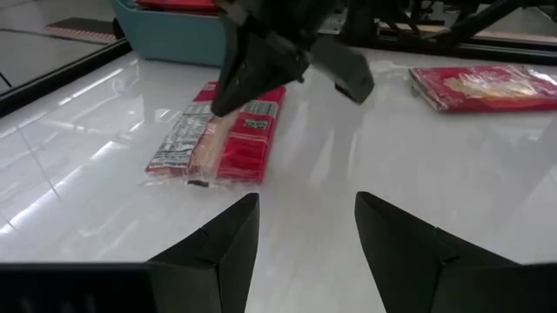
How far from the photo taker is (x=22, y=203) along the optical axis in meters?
0.221

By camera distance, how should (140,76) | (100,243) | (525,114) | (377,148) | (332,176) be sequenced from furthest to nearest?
1. (140,76)
2. (525,114)
3. (377,148)
4. (332,176)
5. (100,243)

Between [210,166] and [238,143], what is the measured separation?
0.119ft

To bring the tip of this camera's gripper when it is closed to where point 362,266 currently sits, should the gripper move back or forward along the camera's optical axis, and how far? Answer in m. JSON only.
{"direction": "forward", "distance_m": 0.072}

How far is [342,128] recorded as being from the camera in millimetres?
300

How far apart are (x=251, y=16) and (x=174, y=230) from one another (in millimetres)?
168

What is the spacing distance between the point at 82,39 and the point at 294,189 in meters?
3.637

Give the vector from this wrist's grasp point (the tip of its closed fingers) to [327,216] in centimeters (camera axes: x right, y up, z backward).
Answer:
(2.5, -2.4, -10.3)

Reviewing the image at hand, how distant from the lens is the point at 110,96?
0.352 m

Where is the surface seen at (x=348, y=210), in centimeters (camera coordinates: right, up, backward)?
(5.2, -4.0, -21.7)

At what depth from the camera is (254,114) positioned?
292mm

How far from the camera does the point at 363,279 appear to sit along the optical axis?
6.89 inches

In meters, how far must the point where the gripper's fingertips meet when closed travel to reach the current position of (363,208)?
0.023

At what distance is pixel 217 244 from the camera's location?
6.5cm

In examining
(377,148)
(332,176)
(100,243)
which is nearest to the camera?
(100,243)

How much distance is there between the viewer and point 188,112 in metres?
0.304

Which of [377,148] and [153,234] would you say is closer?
[153,234]

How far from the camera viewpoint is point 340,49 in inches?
6.77

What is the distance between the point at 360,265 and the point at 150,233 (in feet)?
0.481

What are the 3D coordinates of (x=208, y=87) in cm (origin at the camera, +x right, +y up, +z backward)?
(-8.9, 8.9, -34.7)

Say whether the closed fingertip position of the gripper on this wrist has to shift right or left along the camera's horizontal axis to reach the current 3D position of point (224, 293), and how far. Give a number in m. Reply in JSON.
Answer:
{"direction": "left", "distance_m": 0.023}

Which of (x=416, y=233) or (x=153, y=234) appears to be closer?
(x=416, y=233)

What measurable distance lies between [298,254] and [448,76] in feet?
1.052

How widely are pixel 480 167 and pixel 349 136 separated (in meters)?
0.120

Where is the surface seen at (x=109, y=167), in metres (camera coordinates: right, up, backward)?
(-0.155, -0.007, -0.253)

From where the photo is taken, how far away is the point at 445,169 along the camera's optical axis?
0.822 feet

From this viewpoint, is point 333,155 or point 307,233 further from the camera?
point 333,155
